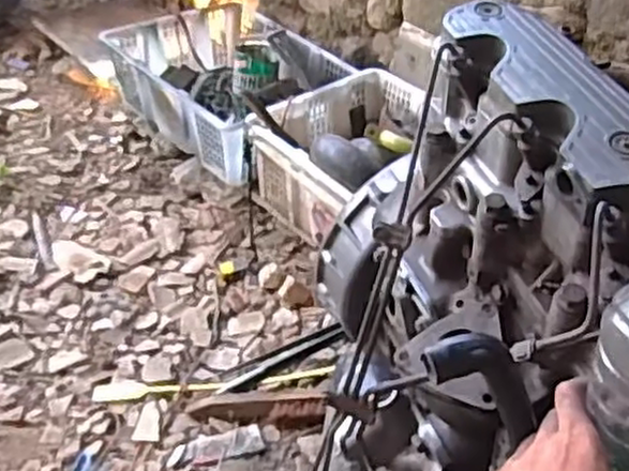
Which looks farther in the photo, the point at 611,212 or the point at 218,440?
the point at 218,440

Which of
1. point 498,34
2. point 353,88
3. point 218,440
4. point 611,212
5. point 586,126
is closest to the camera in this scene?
point 611,212

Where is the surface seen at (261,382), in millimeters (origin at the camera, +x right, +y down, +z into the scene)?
(-66, 216, 1226)

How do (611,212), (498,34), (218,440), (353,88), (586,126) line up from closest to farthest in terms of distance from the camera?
(611,212), (586,126), (498,34), (218,440), (353,88)

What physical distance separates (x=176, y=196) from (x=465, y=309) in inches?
41.00

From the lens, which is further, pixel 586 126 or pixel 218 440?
pixel 218 440

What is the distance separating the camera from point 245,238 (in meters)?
1.52

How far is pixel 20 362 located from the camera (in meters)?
1.30

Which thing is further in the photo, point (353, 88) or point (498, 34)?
point (353, 88)

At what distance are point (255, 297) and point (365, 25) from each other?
2.186 feet

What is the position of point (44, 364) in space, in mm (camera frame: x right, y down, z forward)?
(-393, 187, 1301)

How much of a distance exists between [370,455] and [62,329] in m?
0.74

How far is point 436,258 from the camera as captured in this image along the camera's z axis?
732 mm

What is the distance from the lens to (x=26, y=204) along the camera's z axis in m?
1.62

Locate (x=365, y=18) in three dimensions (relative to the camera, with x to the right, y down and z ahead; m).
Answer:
(0.119, -0.486, 1.666)

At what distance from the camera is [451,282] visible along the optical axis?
735 millimetres

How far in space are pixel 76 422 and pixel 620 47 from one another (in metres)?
1.03

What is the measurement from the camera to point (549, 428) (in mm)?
426

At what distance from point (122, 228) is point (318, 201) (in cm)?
43.3

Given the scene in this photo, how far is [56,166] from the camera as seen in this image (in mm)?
1717

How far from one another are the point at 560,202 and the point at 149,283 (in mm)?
990

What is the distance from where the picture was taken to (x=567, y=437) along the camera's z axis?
40.8 centimetres

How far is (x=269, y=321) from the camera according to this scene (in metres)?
1.36
